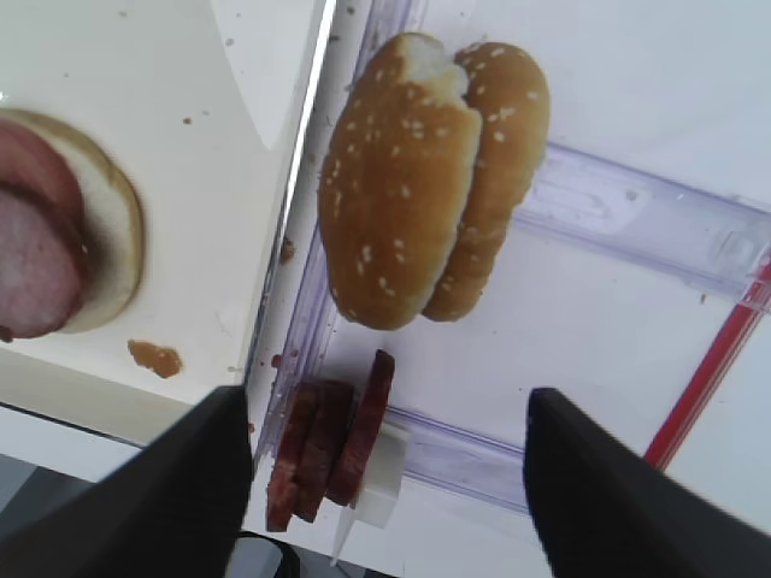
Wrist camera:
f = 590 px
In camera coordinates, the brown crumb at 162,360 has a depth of 26.9 centimeters.
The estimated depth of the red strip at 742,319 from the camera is 23.6 centimeters.
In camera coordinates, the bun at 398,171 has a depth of 13.3 centimeters.
